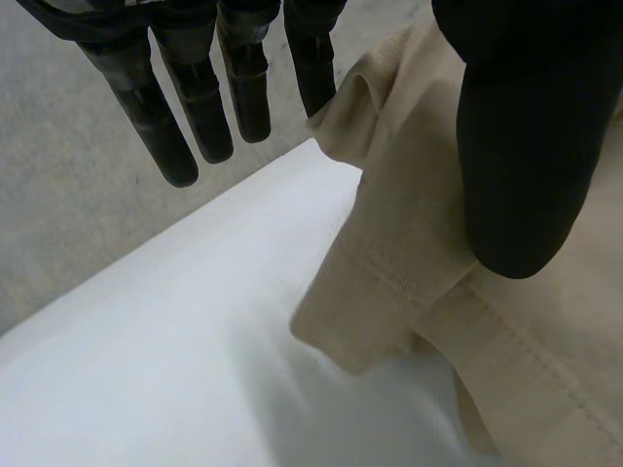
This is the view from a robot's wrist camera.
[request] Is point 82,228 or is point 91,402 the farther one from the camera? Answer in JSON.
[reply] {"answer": "point 82,228"}
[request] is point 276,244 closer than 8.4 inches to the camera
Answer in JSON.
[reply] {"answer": false}
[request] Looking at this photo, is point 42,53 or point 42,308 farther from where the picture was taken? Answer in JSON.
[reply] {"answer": "point 42,308"}
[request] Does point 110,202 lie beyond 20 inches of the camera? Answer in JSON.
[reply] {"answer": true}
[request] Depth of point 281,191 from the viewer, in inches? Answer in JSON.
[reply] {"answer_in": 21.5}
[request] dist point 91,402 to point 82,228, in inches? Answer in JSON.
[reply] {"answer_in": 15.6}
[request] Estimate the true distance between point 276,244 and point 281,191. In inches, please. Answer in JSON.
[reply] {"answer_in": 6.2}
